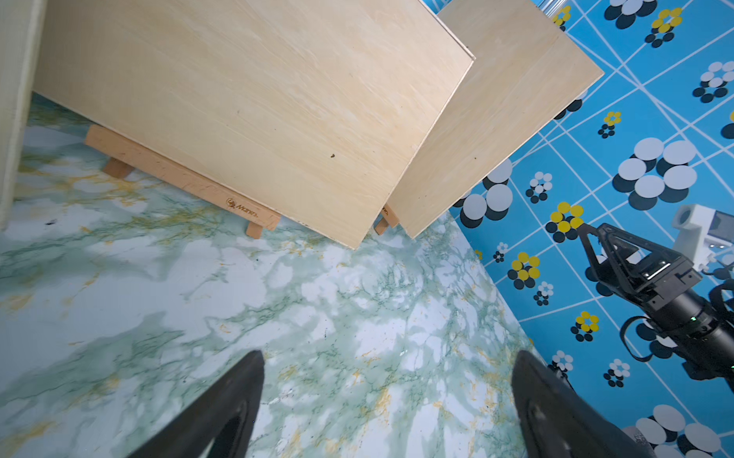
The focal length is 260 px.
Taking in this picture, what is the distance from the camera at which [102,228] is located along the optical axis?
0.933ft

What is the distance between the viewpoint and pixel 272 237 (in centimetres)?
39.8

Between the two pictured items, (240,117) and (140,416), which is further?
(240,117)

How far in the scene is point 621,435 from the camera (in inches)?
2.35

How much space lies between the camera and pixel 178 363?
26.0cm

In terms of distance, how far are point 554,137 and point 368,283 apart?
626 mm

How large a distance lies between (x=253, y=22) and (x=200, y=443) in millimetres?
346

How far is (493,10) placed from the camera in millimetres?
483

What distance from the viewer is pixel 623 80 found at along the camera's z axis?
56.6cm

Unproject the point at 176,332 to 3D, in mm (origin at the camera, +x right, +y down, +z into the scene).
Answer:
(-183, 93, 271)

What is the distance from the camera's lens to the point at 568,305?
65.9 centimetres

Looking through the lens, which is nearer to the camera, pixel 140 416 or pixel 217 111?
pixel 140 416

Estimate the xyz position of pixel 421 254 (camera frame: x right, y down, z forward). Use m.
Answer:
(0.130, 0.054, 0.614)

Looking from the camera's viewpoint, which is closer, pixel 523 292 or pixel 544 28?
pixel 544 28

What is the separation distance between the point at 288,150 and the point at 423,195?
0.277m

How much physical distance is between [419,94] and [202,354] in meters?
0.370

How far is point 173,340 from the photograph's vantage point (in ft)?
0.876

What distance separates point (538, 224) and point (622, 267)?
0.408 meters

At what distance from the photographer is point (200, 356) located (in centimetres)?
27.2

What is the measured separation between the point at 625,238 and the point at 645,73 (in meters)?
0.497

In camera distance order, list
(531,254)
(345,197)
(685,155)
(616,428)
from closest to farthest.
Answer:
(616,428) → (345,197) → (685,155) → (531,254)

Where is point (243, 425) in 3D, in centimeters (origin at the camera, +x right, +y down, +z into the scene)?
(-3.9, 5.8, 8.9)

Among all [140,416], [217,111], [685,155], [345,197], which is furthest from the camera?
[685,155]
